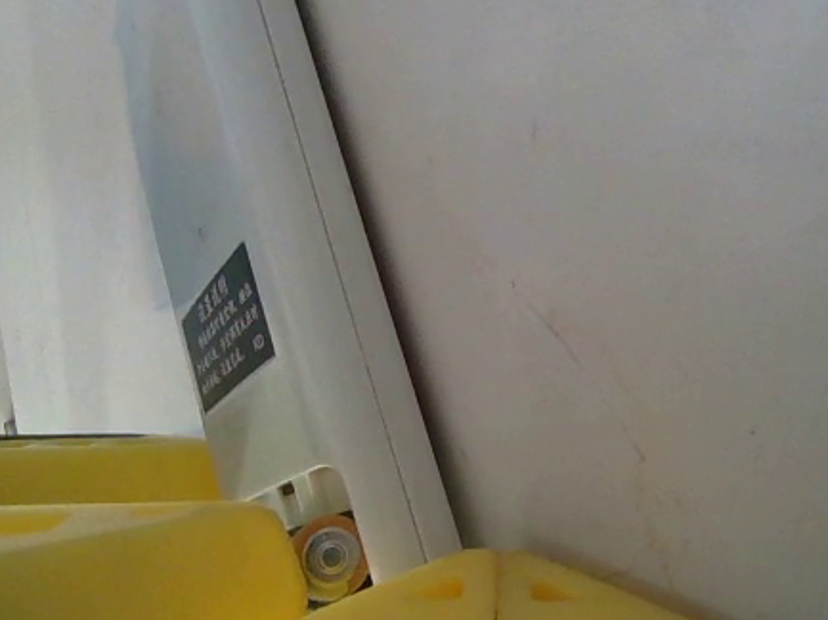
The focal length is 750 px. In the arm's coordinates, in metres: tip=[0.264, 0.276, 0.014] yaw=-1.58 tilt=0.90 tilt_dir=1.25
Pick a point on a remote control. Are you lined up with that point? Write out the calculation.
Remote control: at (247, 205)
Going straight down, the gripper lands at: (528, 575)
Offset right in the image: about -0.037 m
Offset up in the image: about 0.046 m
Image right, in the arm's axes = (cos(yaw), sin(yaw)) = (cos(-1.58), sin(-1.58)) = (-0.009, -1.000)
Image up, in the arm's axes = (-sin(yaw), cos(yaw)) = (1.000, -0.009)
Move = offset right * image right + offset up * image up = -0.037 * (-0.009, -1.000) + 0.046 * (1.000, -0.009) = (0.046, 0.037) m
New position = tip + move = (0.264, 0.276) + (0.046, 0.037) = (0.310, 0.313) m
Distance to move = sqrt(0.046^2 + 0.037^2) = 0.059 m
Lined up (within 0.02 m)? 0.059 >= 0.02, so no
